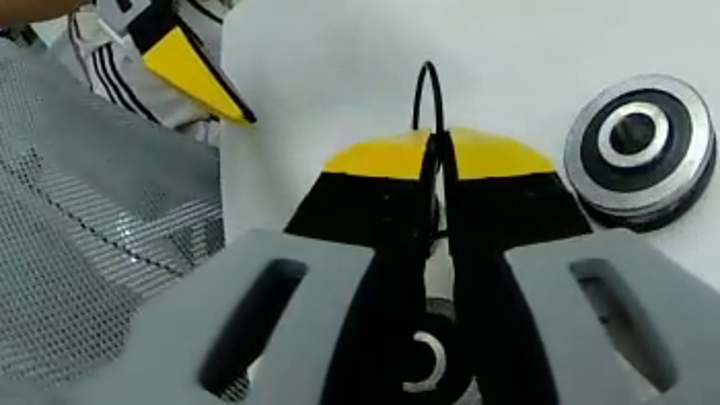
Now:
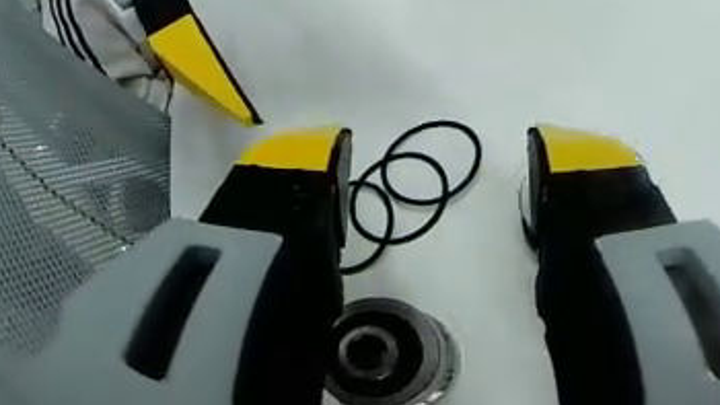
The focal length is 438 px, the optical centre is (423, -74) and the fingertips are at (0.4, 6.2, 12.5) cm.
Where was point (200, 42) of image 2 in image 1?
[188, 50]
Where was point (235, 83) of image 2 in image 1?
[224, 83]
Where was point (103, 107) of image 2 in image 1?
[156, 152]
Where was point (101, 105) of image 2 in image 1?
[154, 151]
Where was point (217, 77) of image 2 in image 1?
[205, 80]
